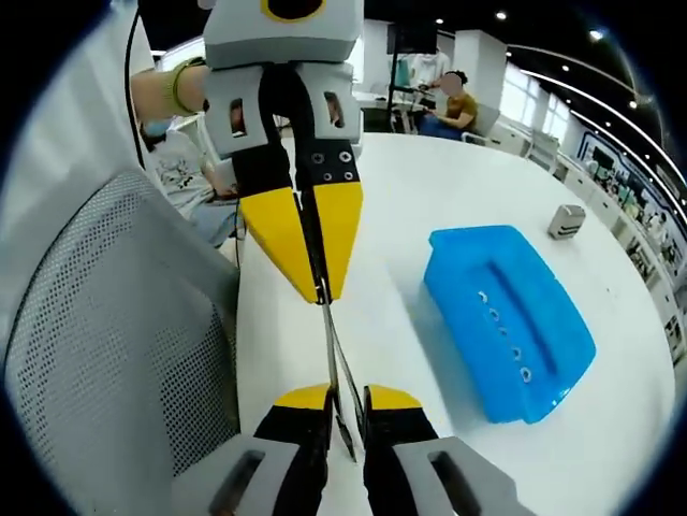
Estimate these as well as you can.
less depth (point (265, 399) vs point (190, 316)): point (265, 399)
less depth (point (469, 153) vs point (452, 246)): point (452, 246)
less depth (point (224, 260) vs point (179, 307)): point (179, 307)
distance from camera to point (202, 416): 5.0 inches
